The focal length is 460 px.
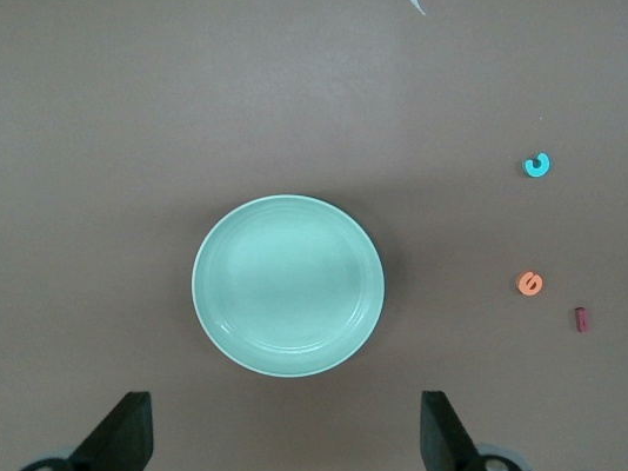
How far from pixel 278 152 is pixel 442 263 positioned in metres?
0.211

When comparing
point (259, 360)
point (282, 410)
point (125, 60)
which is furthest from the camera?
point (282, 410)

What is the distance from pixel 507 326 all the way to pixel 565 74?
27.1cm

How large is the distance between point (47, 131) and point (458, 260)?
1.463ft

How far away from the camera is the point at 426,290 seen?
1.629ft

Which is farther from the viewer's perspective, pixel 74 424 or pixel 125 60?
pixel 74 424

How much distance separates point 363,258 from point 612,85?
0.999ft

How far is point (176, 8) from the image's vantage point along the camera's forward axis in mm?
434

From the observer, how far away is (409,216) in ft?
1.571

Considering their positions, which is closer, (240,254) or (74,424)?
(240,254)

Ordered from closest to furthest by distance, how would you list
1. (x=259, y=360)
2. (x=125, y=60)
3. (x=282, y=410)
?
(x=125, y=60) < (x=259, y=360) < (x=282, y=410)

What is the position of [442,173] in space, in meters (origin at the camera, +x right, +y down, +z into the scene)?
(0.133, -0.064, 0.469)

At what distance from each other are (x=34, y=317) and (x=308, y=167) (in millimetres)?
344

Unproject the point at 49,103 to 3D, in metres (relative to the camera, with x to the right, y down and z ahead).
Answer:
(-0.264, -0.132, 0.452)

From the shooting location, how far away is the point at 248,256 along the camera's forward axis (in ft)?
1.585

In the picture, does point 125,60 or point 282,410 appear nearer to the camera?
point 125,60

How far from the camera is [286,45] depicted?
1.449 feet

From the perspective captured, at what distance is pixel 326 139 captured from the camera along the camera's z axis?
0.461 meters

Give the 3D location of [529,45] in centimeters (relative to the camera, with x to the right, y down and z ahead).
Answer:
(21.3, -18.7, 44.2)

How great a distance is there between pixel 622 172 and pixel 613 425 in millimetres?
300

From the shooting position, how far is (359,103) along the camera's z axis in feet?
1.489

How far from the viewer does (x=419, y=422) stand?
53.2 centimetres

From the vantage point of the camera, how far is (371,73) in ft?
1.469
